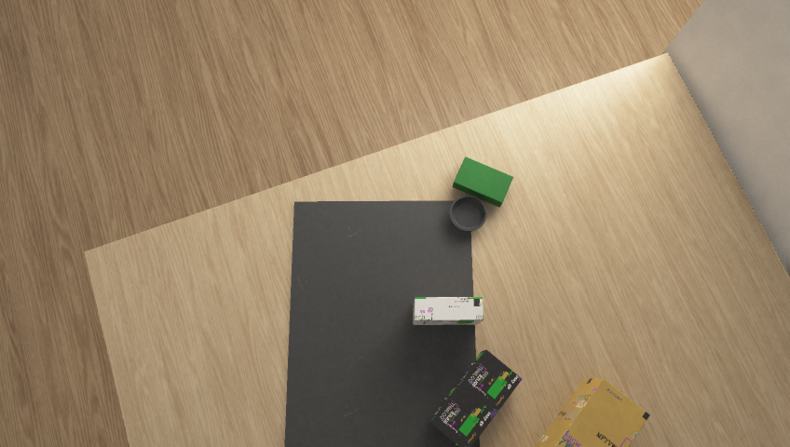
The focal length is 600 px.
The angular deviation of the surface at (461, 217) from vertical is 89 deg.
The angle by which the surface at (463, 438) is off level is 0 deg.
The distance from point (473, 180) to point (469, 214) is 2.1 inches.
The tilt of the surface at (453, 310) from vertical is 90 deg.
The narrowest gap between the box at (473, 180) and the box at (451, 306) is 6.0 inches.
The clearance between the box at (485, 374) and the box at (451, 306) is 1.5 inches.
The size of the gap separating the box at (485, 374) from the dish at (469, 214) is 6.9 inches.
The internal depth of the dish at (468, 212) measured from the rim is 0.5 inches.
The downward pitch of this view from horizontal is 75 deg.
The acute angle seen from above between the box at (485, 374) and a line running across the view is 50 deg.
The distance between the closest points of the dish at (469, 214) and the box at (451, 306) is 4.2 inches.
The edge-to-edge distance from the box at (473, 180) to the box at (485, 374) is 8.7 inches.
